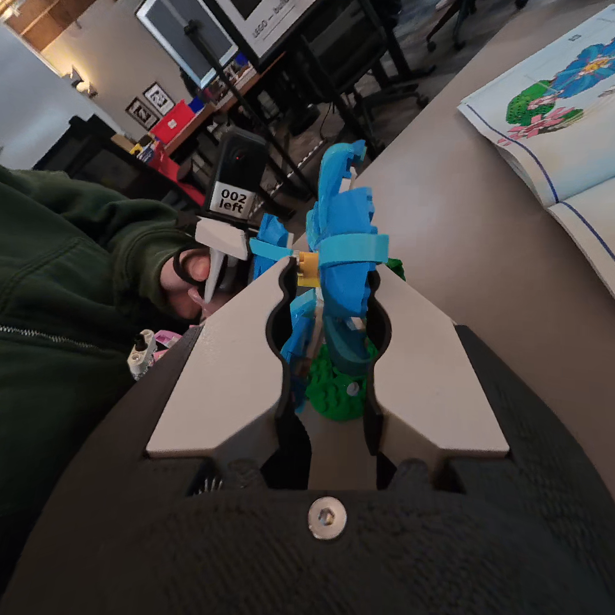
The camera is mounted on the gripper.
[request] Where along the depth axis is point <346, 453>, counting from the camera?
Options: 179 mm | 264 mm
[reply] 179 mm
[request] Could you estimate how far point <349, 257> is from the camera?
Options: 23 mm | 48 mm | 11 mm | 98 mm
[reply] 98 mm
[request] Please compare point <120, 310> and point <571, 300> and say which is nearer to the camera.
Options: point <120, 310> | point <571, 300>
[reply] point <571, 300>
[request] How much is the distance from point <59, 397> to point <346, 453>?
Options: 25 mm | 54 mm | 255 mm | 118 mm
[reply] 255 mm
[request] Report the depth value at point <333, 432>.
Options: 80 mm | 124 mm | 193 mm
[reply] 193 mm
[request] Length of the straight line joining point <333, 432> and point <571, 300>?
Options: 420 mm | 139 mm | 242 mm
[reply] 139 mm
[request] From where this photo was taken, how far away is point <59, 397>?
Options: 298 mm | 584 mm | 417 mm | 818 mm
[reply] 298 mm
[request] Point <427, 351> — depth?
Options: 184 mm | 84 mm | 124 mm
[reply] 84 mm
